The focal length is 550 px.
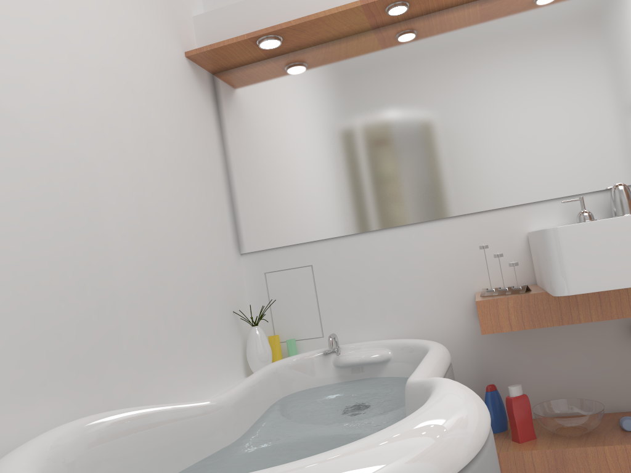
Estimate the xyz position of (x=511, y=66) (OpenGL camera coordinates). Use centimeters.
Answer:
(82, 71, -227)

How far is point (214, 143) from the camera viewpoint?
100 inches

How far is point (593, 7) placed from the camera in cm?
219

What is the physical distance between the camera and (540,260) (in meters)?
1.93

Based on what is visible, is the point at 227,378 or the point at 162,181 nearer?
the point at 162,181

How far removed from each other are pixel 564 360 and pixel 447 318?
19.0 inches

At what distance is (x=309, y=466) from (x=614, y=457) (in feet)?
5.11

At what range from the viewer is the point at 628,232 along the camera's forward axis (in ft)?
5.45

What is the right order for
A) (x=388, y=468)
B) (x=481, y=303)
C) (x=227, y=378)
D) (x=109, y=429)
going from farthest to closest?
(x=227, y=378) → (x=481, y=303) → (x=109, y=429) → (x=388, y=468)

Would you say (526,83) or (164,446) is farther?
(526,83)

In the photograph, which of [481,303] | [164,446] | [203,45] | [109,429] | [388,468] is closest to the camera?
[388,468]

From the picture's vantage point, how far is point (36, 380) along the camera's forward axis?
1.33 meters

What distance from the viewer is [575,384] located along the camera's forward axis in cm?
220

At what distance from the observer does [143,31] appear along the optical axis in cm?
210

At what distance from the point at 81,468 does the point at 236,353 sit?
119 centimetres

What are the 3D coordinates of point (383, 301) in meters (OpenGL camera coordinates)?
(0.30, -0.29, -2.42)

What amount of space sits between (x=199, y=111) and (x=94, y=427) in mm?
1533

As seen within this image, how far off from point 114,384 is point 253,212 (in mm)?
1168

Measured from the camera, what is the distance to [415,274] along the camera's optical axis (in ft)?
7.81

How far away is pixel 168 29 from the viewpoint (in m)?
2.30

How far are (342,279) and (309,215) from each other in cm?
33

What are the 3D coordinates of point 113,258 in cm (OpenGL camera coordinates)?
(-63, -7, -169)

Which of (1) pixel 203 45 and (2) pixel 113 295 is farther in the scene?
(1) pixel 203 45
